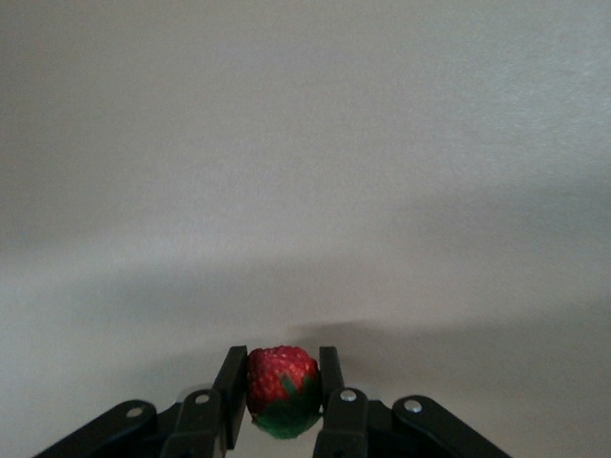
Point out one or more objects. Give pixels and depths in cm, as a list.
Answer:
- dark green leafy cap (283,417): 12.9 cm

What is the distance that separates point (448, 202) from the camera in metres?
0.170

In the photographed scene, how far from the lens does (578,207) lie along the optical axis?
16.0 centimetres

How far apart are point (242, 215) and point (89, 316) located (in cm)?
10.6

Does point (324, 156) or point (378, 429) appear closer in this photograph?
point (378, 429)

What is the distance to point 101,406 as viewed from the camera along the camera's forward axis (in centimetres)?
20.7

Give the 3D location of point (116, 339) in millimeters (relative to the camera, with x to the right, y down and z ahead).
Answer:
(-105, 60, 203)

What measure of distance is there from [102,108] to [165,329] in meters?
0.124

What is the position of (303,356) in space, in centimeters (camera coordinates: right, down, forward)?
(-0.2, 4.8, 14.0)

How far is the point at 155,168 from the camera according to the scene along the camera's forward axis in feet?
0.638

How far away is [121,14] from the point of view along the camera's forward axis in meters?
0.191

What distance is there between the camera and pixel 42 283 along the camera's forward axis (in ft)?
0.686

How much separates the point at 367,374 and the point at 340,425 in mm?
84

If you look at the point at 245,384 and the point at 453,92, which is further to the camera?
the point at 453,92

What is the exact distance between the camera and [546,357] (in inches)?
6.50

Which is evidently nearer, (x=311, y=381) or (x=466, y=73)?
(x=311, y=381)

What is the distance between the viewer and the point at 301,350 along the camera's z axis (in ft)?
0.470

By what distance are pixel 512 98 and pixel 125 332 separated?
0.225 metres
